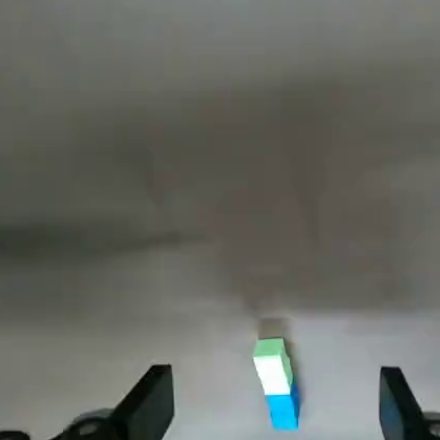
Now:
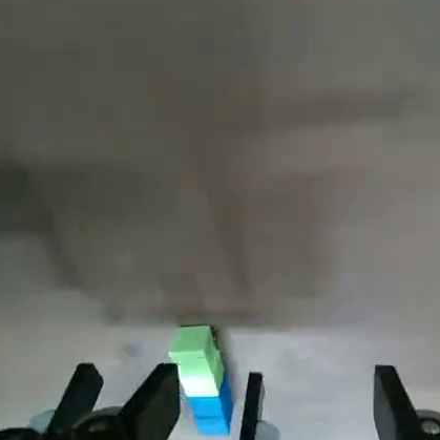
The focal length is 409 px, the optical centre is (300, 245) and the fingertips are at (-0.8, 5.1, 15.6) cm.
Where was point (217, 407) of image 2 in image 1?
[289, 404]
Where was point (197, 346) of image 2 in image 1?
[274, 351]
